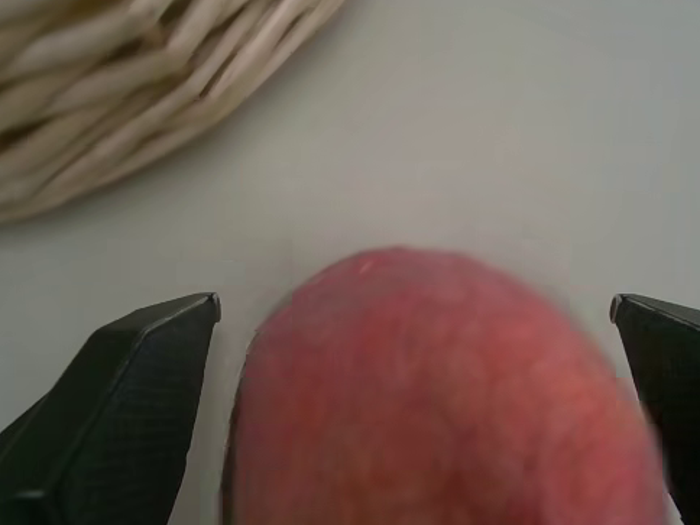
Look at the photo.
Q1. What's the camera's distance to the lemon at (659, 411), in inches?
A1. I can't tell, because I don't see any lemon.

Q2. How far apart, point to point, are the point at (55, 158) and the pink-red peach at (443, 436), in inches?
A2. approx 3.4 in

